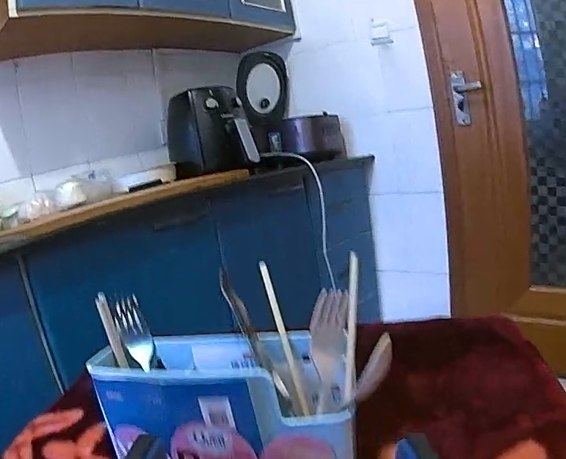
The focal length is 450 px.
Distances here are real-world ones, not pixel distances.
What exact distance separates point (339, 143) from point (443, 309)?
71.5cm

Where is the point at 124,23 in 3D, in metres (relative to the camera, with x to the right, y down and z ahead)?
(-0.447, -0.623, 1.165)

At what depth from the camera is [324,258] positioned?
1.415 metres

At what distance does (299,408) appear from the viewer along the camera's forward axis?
1.024 feet

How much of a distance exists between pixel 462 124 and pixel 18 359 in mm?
1387

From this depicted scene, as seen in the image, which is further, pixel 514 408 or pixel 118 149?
pixel 118 149

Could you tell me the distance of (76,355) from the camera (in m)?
0.762

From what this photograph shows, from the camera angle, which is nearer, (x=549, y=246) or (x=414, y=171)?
(x=549, y=246)

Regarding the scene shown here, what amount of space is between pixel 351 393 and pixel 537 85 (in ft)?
4.322

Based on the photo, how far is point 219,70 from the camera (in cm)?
175.6

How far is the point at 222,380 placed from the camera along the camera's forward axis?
0.257m

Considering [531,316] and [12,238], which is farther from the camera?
[531,316]

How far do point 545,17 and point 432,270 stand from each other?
3.269 ft

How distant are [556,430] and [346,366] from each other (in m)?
0.200

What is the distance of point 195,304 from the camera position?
1.006 metres

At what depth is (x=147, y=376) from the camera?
0.272 m

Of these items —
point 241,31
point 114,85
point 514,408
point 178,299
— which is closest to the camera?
point 514,408

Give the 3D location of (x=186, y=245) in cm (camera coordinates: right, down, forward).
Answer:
(-21.3, 3.3, 98.8)

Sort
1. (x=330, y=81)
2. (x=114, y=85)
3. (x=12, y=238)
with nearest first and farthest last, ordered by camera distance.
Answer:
(x=12, y=238), (x=114, y=85), (x=330, y=81)

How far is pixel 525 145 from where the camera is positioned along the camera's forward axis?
1.268m

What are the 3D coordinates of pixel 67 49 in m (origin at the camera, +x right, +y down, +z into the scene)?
(-0.660, -0.602, 1.230)

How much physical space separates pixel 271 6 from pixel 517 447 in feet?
5.361

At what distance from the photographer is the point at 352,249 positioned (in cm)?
154.6
